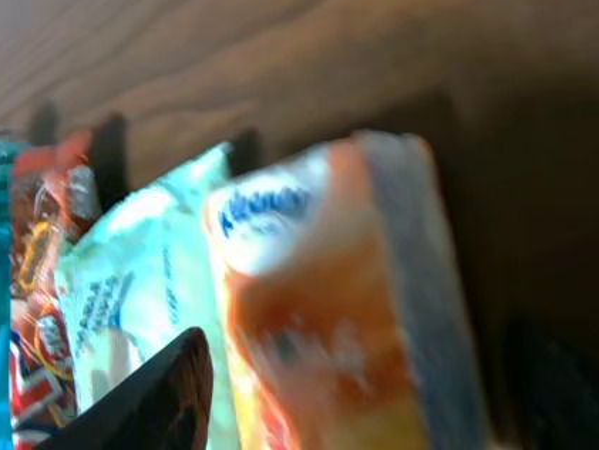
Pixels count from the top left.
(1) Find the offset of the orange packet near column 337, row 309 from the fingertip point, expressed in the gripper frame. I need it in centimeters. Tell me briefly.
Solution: Estimate: 0.1 cm left, 1.4 cm up and 0.0 cm back.
